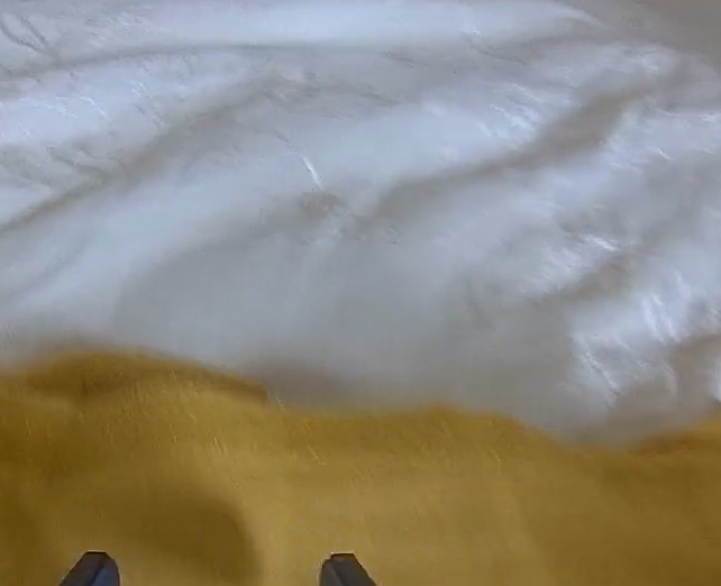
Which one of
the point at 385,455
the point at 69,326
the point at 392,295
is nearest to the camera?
the point at 385,455

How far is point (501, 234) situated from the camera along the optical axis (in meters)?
0.339

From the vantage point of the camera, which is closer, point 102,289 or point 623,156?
point 102,289

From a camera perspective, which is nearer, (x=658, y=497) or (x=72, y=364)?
(x=72, y=364)

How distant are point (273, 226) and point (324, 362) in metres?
0.060

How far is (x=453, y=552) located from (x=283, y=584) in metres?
0.044

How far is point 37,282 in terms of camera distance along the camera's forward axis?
0.235m

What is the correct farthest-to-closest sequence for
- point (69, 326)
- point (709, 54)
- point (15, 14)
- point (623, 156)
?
point (709, 54), point (623, 156), point (15, 14), point (69, 326)

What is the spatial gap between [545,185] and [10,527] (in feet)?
0.961

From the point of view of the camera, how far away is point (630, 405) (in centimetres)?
28.7

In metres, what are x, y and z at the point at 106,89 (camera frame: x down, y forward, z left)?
(-0.084, 0.319, 0.099)

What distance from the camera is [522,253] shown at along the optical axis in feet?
1.104

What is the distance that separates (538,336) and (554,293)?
31mm

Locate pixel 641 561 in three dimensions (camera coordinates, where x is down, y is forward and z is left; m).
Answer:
(0.073, 0.220, -0.082)

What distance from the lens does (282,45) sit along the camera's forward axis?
0.405 m

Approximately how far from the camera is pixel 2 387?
18.3cm

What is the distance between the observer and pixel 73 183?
0.272 metres

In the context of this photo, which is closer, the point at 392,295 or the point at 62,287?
the point at 62,287

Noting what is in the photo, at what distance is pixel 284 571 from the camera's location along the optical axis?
177 millimetres

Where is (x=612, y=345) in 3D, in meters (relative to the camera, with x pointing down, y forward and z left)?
(0.018, 0.313, -0.098)

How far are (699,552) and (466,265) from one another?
0.137 meters

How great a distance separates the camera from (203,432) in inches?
7.21

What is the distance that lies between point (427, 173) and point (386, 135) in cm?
2.5
